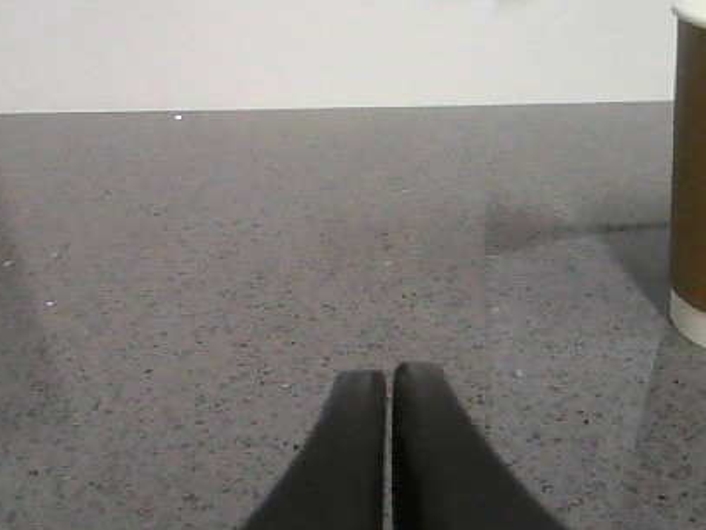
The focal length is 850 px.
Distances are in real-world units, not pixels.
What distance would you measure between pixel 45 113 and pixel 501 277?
0.405 m

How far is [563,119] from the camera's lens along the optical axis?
60.8 centimetres

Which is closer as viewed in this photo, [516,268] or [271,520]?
[271,520]

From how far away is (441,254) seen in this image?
40.3 centimetres

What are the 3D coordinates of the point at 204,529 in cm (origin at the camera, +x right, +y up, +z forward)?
(-4.1, -7.4, 24.8)

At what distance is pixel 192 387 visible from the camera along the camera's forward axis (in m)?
0.308

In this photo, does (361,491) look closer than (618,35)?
Yes

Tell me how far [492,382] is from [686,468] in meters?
0.071

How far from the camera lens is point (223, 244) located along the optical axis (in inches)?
16.21

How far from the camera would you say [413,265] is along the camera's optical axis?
0.393 m

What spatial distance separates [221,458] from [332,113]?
39.6cm

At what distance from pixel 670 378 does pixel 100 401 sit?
0.199m

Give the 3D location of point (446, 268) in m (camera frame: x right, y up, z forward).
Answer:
(0.043, -0.002, 0.389)

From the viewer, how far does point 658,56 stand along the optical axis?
2.168 feet

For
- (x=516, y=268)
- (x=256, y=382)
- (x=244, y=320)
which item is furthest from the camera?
(x=516, y=268)

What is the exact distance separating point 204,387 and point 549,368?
0.408 ft

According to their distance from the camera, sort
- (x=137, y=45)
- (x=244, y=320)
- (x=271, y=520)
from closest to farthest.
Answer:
1. (x=271, y=520)
2. (x=244, y=320)
3. (x=137, y=45)

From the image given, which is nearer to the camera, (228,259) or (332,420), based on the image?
(332,420)

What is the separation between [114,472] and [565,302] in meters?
0.189

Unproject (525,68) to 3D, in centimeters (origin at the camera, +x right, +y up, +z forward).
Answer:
(13.6, 15.5, 66.0)

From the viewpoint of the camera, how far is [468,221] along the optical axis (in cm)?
43.9

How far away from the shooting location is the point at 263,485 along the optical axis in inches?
10.32

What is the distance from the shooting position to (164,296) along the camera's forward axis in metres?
0.367
